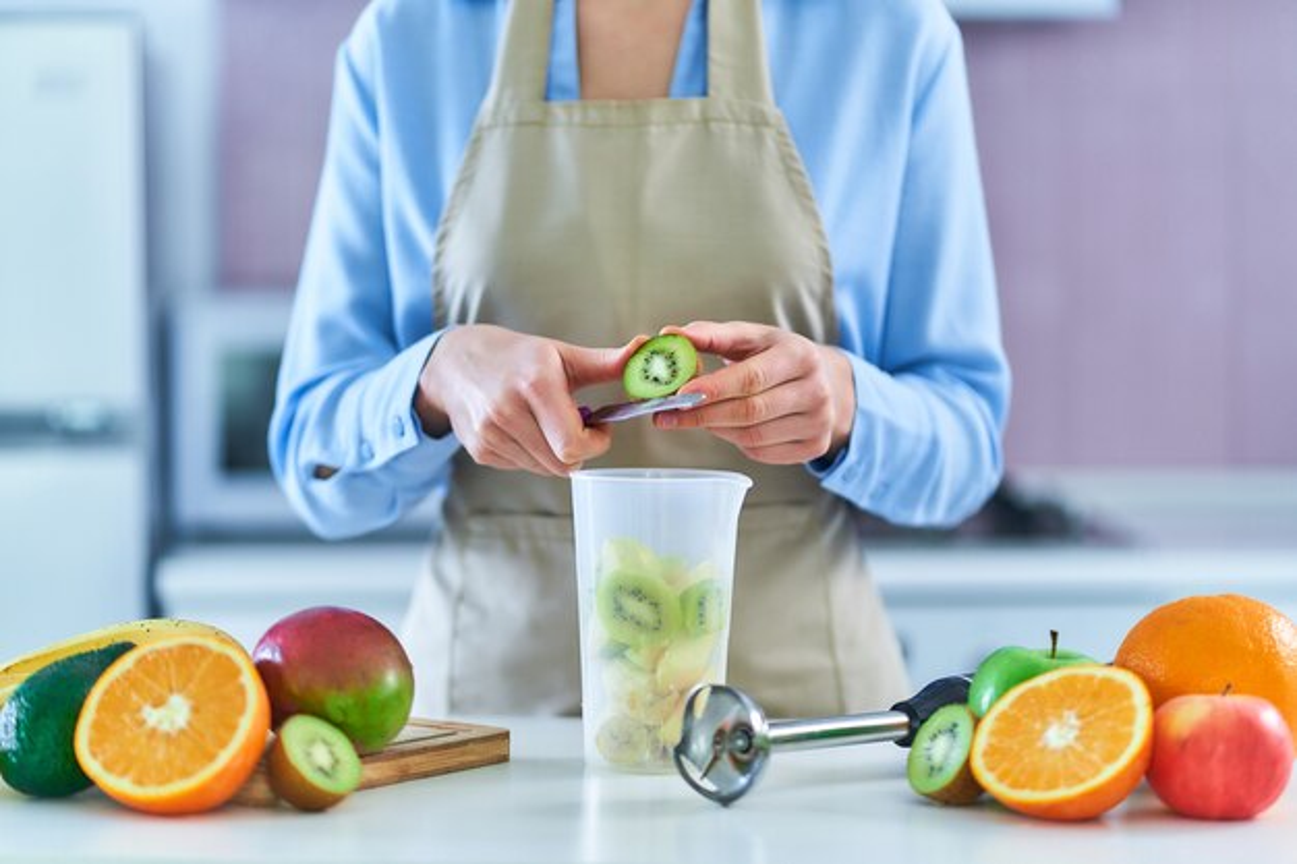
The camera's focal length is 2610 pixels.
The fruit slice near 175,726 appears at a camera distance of 1.21 meters.
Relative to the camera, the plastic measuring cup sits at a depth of 1.27 meters.
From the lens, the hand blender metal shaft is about 1.20 meters away.
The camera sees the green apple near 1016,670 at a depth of 1.25 meters.
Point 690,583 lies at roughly 1.28 meters from the camera.
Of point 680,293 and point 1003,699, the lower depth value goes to point 1003,699.
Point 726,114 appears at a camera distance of 1.68 meters.
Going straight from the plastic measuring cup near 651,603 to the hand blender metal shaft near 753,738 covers 0.10 meters.
